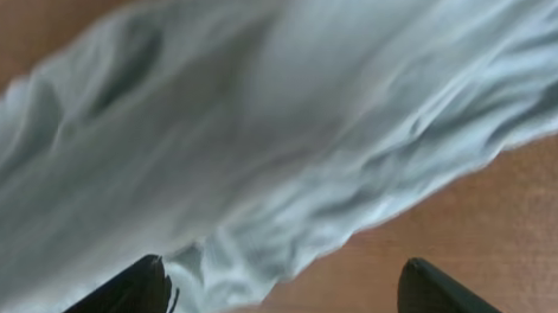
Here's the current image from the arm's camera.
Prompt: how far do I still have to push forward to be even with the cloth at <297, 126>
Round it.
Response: roughly 9 cm

